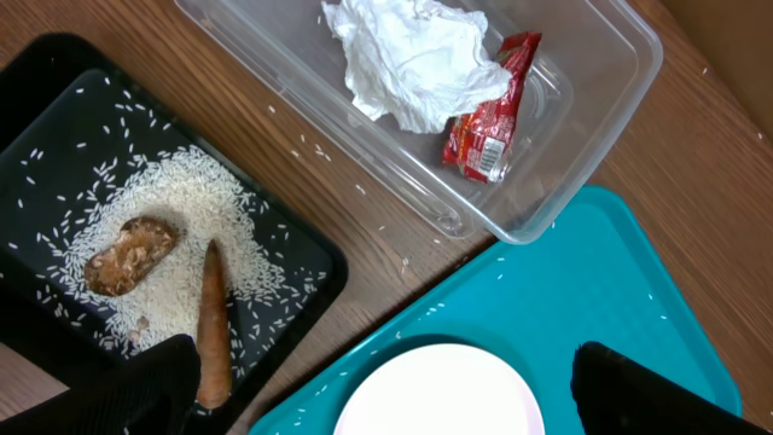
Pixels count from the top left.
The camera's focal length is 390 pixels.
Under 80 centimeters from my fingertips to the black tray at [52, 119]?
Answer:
Yes.
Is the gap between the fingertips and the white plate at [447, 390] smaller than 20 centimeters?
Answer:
No.
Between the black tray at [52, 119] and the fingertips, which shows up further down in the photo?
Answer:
The fingertips.
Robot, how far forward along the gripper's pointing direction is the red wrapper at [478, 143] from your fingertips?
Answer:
Around 25.8 centimeters.
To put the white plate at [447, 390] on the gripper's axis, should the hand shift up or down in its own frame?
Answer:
Down.
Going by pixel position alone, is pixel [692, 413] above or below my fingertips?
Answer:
Below.
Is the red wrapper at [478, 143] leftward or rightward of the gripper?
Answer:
Right.
